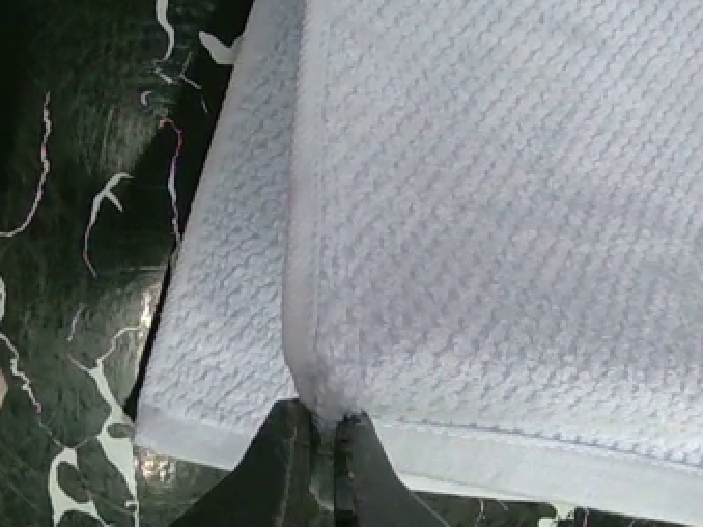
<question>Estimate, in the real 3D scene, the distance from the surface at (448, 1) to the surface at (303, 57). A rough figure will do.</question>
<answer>Around 4 centimeters</answer>
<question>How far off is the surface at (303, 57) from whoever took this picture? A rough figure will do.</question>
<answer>Around 17 centimeters</answer>
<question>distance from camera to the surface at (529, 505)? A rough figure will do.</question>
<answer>Around 29 centimeters</answer>
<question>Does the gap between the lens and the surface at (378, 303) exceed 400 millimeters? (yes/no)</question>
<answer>No</answer>
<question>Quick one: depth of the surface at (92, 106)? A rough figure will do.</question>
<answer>Around 20 centimeters</answer>
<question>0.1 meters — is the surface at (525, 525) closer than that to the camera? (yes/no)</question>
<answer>No</answer>
